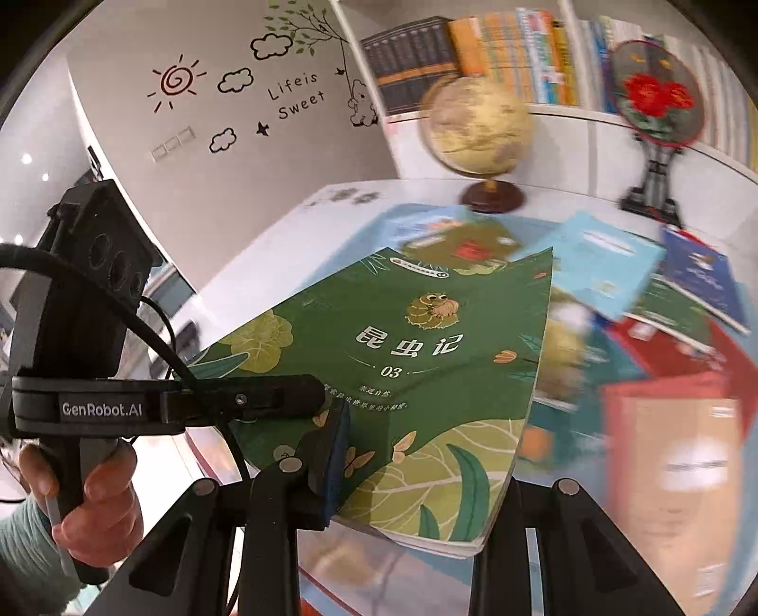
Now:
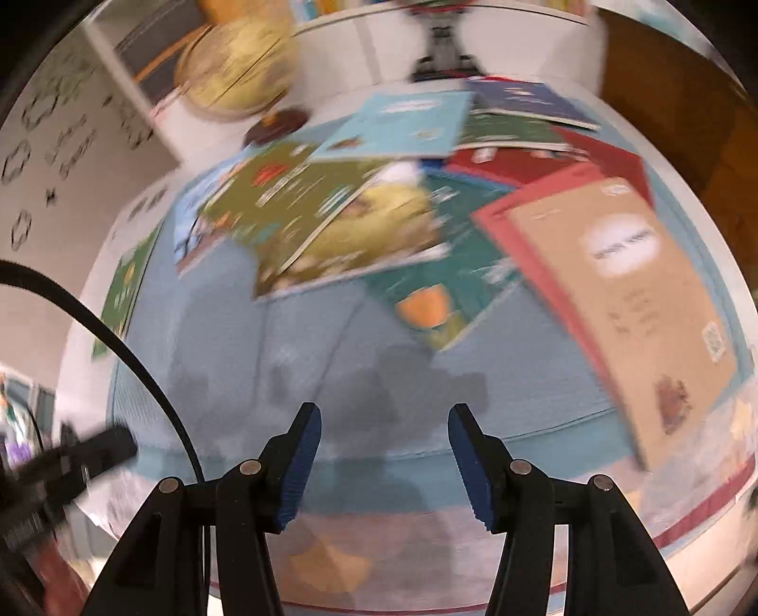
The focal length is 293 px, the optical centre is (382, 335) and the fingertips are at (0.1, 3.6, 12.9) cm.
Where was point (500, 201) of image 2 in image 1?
[631, 384]
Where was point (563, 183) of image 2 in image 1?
[686, 389]
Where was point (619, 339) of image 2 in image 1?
[641, 540]
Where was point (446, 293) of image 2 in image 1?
[553, 441]
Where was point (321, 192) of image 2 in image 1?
[506, 298]
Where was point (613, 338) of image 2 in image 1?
[638, 536]
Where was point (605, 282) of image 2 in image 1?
[658, 491]
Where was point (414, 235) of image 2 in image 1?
[556, 383]
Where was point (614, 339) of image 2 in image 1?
[638, 537]
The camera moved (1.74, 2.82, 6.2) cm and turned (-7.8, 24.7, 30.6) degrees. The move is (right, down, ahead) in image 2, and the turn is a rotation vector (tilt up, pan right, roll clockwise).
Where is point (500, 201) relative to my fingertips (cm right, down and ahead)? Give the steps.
In image 1: (631, 384)
Lens distortion: significant, but it mostly cancels in the depth
Without the rotation = (631, 384) rotated by (7.8, -24.7, -30.6) degrees = (453, 261)
Shift in y = 261 − 201 = 60 px
Pixels from centre = 261 − 335 = -74 px
Depth = (focal length × move down − pixels from centre × move ahead) / shift = (293 × 2.82 − (-74) × 6.2) / 60 = (826.26 − (-458.8)) / 60 = 1285.06 / 60 = 21.4 cm
Right of the camera ≈ 9.9 cm
Down from the camera ≈ -11.4 cm
Offset = (right, down, depth) − fingertips = (9.9, -11.4, 21.4) − (0.1, 3.6, 12.9) = (9.8, -15.0, 8.5) cm
Between the fingers? no
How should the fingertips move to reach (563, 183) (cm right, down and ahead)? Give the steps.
In image 1: (686, 389)
Lens distortion: too large to triangulate
Depth ≈ 20.7 cm
Right of the camera ≈ 16.8 cm
Down from the camera ≈ -14.2 cm
Offset = (right, down, depth) − fingertips = (16.8, -14.2, 20.7) − (0.1, 3.6, 12.9) = (16.7, -17.8, 7.8) cm
Between the fingers? no
